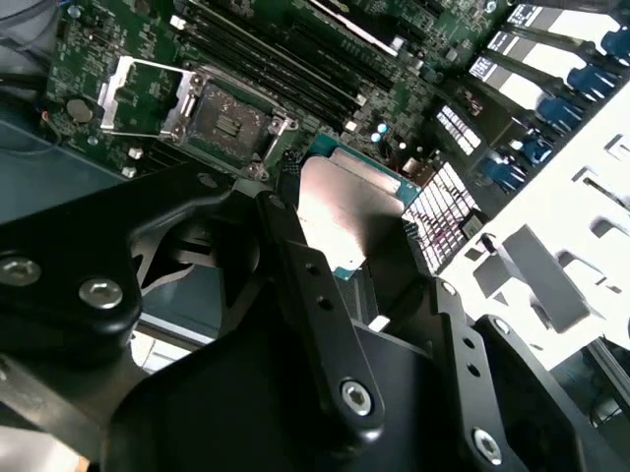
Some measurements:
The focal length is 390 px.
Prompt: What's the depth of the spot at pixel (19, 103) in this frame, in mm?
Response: 340 mm

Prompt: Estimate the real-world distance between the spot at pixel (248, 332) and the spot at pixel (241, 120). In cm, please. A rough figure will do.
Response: 28 cm

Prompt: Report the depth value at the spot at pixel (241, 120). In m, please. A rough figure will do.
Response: 0.33 m

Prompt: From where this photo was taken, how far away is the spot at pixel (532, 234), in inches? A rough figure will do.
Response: 15 in

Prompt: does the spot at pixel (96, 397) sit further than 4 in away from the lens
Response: No

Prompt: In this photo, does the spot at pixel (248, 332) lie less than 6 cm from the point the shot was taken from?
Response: No

